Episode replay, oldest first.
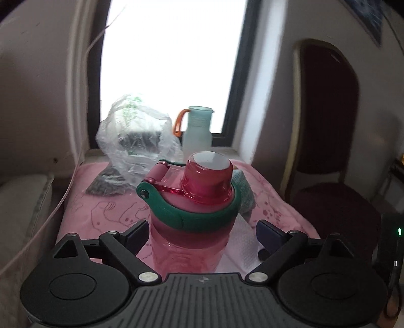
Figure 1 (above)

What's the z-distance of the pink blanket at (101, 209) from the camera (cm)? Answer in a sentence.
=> The distance from the camera to the pink blanket at (101, 209) is 30.2 centimeters.
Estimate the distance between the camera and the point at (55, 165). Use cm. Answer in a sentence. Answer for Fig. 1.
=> From the lens, the point at (55, 165) is about 37.5 centimeters away.
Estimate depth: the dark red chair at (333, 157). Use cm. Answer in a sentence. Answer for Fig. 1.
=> The distance between the camera and the dark red chair at (333, 157) comes out to 52.0 centimeters.
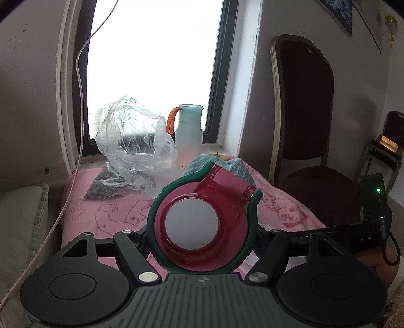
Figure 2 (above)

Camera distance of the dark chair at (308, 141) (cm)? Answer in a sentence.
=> The dark chair at (308, 141) is at a depth of 56.9 centimeters.
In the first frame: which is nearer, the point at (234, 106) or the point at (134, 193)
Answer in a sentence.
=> Between the point at (234, 106) and the point at (134, 193), the lens is nearest to the point at (134, 193).
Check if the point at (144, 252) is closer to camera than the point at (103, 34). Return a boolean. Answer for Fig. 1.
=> True
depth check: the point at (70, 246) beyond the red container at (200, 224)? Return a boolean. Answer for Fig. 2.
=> False
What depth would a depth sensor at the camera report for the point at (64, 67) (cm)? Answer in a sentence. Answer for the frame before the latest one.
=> The depth at the point at (64, 67) is 26.7 centimeters.
